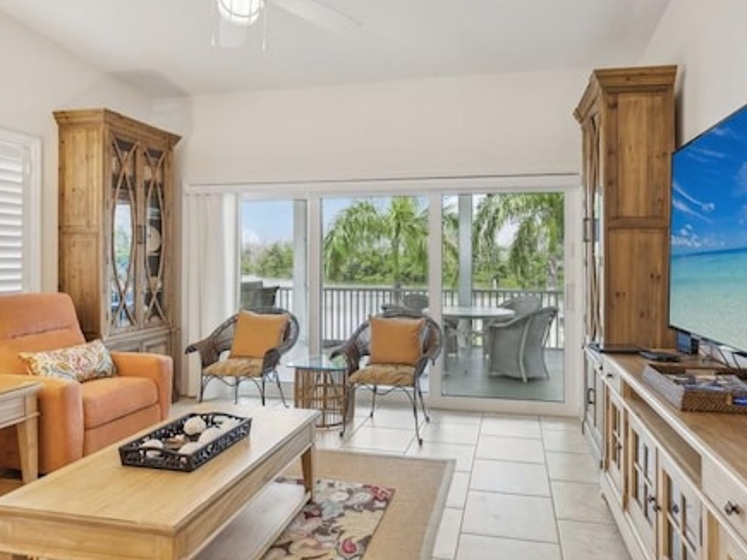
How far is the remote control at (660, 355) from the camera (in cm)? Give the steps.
Edge pixels: (639, 354), (681, 358)
Real size across the line of sight ≈ 20.4 cm
Size in pixels = √((681 − 639)² + (358 − 354)²) = 42 px
Focal length ≈ 510 px
Depth = focal length × real size / size in pixels = 510 × 20.4 / 42 = 247.7 cm
